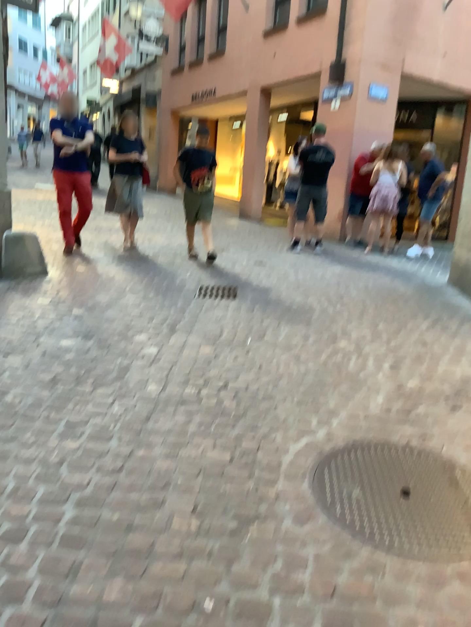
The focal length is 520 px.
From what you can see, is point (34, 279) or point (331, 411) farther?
point (34, 279)

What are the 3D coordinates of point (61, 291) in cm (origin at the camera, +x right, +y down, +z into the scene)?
(-145, -13, 436)

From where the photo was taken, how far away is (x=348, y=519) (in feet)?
5.98

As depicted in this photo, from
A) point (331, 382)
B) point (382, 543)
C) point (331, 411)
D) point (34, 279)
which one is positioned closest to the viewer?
point (382, 543)

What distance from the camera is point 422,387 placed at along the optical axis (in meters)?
2.96

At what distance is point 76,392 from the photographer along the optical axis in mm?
2652

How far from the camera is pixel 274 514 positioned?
184 cm

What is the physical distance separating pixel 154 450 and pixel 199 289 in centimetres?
284

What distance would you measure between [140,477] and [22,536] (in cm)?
47

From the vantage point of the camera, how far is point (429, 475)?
6.95 ft

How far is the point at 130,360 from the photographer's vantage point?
3.12 m

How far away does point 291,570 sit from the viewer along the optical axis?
1.58 metres

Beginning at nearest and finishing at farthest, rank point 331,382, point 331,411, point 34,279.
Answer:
point 331,411 < point 331,382 < point 34,279

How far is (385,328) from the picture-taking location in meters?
4.03

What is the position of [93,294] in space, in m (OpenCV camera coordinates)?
(-1.19, -0.11, 4.38)

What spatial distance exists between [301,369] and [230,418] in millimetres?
778

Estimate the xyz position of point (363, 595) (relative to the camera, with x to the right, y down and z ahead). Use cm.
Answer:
(37, 83, 150)

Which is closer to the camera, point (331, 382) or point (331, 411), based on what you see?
point (331, 411)

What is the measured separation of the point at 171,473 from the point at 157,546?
41 cm

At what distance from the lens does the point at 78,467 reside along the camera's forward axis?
80.1 inches

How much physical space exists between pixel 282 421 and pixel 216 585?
107 centimetres

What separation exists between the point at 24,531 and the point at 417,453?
160cm
